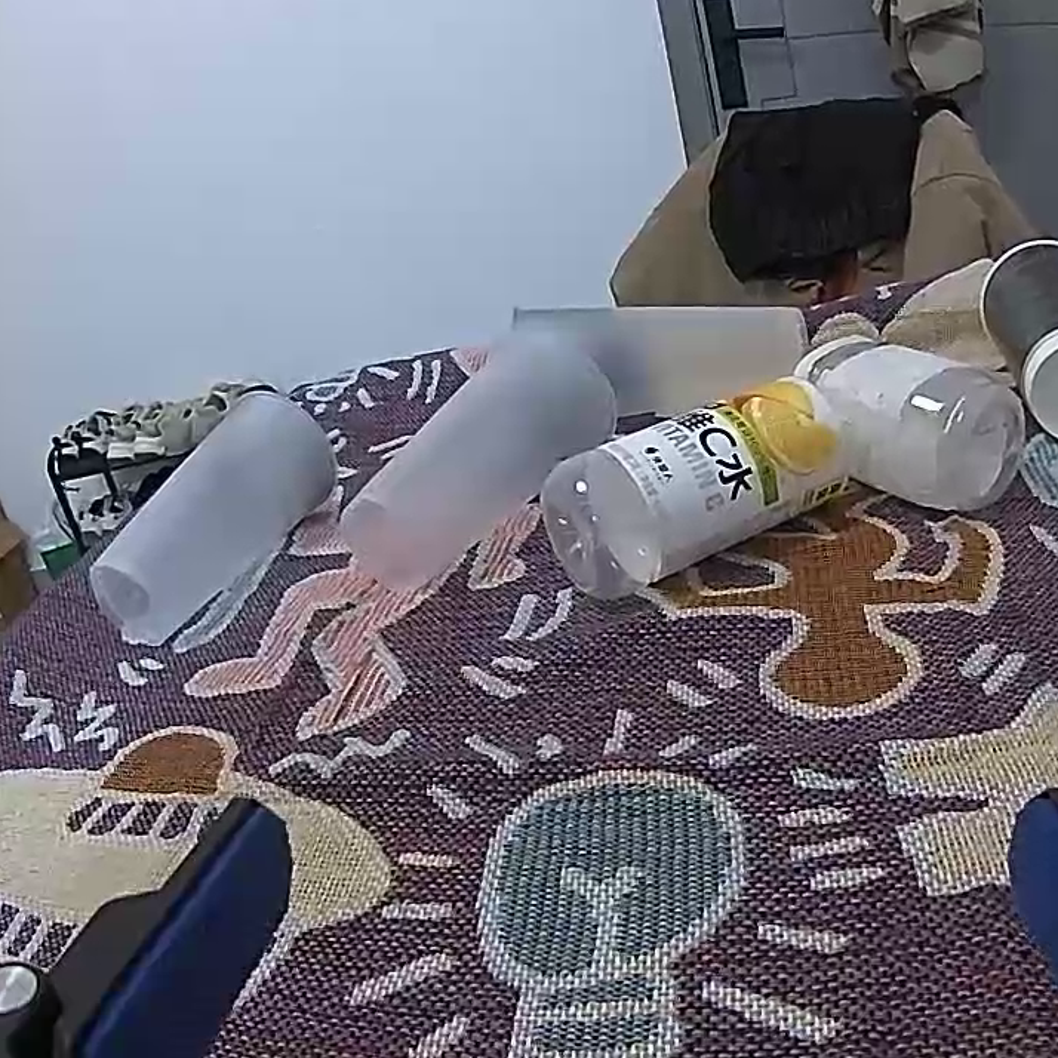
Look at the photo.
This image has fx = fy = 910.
Which side of the bottle at <642, 507>, right or left in the camera view, faces away from the grey paper cup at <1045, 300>? Left.
If the bottle at <642, 507> were shoved sideways into the grey paper cup, which side of the bottle at <642, 507> would take the hit, left or right, as the camera sees it? Right.
